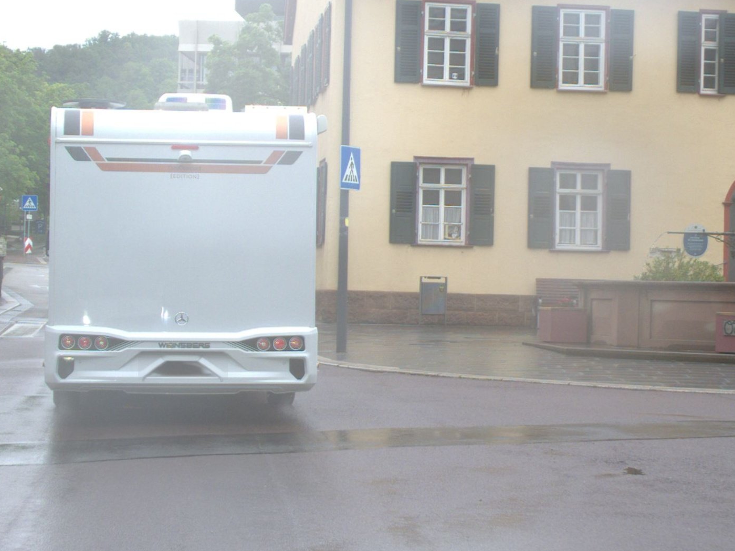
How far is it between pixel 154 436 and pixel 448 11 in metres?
26.2

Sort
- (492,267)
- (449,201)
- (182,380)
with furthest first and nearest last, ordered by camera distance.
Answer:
1. (449,201)
2. (492,267)
3. (182,380)

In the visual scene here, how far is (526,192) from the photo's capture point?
34.4 m

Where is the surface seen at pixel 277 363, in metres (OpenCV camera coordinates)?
(-0.72, 0.71, 14.53)

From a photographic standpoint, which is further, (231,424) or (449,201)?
(449,201)

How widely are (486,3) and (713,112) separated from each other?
4874 millimetres

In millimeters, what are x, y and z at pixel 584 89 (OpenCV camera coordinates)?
(4168, -3559, 34572)

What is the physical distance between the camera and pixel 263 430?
1447cm

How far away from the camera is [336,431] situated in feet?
47.7

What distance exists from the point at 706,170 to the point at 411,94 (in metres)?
5.91

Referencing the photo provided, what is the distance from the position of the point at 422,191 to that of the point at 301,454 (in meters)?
19.9

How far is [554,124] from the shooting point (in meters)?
34.5

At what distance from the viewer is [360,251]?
111 feet

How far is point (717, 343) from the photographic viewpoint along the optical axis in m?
24.0

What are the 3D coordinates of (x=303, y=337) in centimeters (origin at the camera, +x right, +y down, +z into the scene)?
(-52, 50, 1457)

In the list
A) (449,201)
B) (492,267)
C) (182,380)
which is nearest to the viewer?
(182,380)

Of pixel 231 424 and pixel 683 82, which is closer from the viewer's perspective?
pixel 231 424

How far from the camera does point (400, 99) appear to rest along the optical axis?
112ft

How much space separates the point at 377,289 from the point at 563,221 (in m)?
3.80

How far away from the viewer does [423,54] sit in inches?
1349

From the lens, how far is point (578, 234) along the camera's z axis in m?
34.7

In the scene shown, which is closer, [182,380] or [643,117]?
[182,380]

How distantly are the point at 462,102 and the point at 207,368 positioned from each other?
67.4 ft
